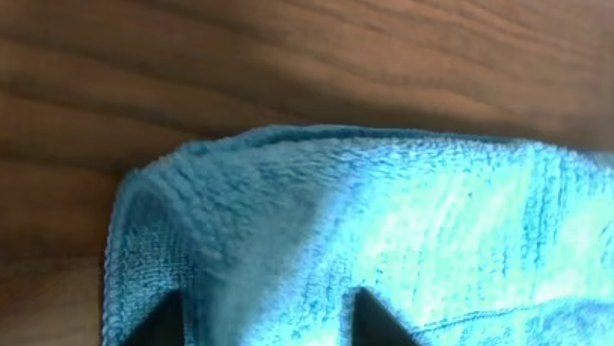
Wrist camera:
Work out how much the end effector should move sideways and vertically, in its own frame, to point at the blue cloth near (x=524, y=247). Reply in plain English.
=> To center the blue cloth near (x=524, y=247) on the tool axis, the gripper moves 10.3 centimeters to the right and 4.9 centimeters down.
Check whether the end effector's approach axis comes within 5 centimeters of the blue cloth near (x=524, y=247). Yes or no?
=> No
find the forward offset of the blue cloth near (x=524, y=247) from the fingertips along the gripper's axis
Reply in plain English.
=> The forward offset of the blue cloth near (x=524, y=247) from the gripper's fingertips along the gripper's axis is 8.0 centimeters.
